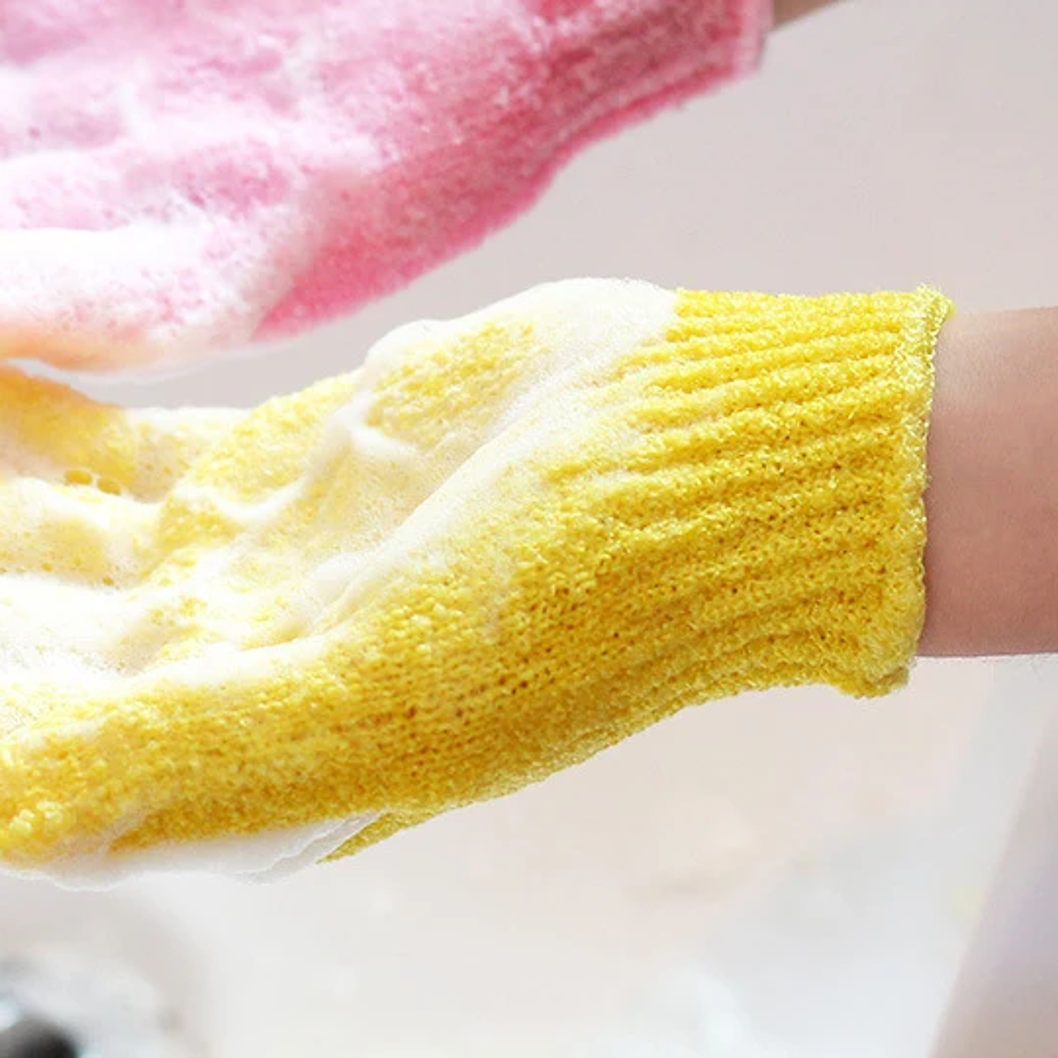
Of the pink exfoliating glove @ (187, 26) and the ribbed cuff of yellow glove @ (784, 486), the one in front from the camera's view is the ribbed cuff of yellow glove.
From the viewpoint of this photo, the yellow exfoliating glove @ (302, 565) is 447 mm away.
